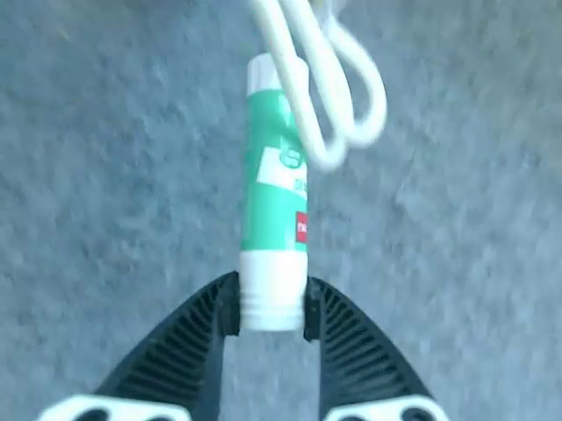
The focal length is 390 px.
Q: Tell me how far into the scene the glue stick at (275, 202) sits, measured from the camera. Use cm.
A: It's 11.9 centimetres away.
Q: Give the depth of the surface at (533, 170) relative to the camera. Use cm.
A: I'd say 20.8 centimetres.
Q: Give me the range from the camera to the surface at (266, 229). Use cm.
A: Somewhere near 11.8 centimetres.
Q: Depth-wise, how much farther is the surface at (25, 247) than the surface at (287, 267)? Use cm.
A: Approximately 8.0 centimetres.
